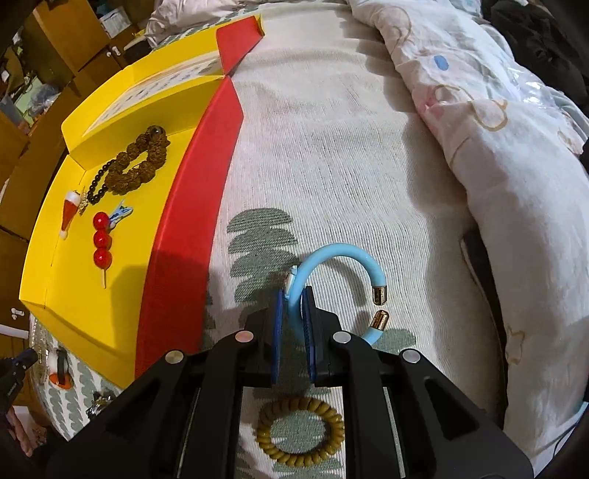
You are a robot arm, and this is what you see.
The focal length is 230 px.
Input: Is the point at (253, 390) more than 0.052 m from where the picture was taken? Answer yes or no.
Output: yes
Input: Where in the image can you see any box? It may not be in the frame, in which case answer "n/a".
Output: (176, 240)
